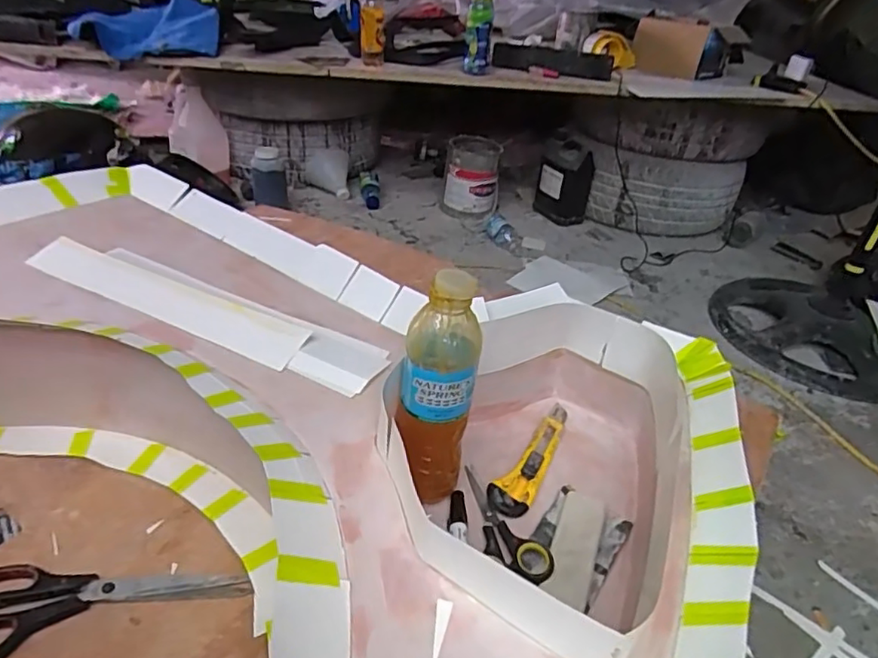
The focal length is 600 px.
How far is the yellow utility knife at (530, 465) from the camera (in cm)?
59.0
